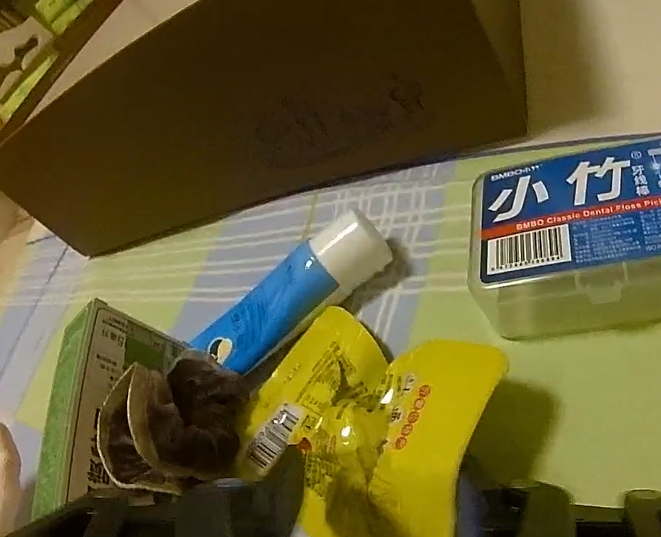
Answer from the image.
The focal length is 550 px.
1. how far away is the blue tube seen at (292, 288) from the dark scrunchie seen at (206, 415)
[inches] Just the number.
2.5
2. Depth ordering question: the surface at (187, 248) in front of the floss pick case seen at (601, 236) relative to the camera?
no
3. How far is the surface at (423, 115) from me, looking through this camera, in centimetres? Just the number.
23.5
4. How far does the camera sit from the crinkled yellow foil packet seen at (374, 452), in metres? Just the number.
0.147
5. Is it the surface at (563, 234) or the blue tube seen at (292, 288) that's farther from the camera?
blue tube seen at (292, 288)
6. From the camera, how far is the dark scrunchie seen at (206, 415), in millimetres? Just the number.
187
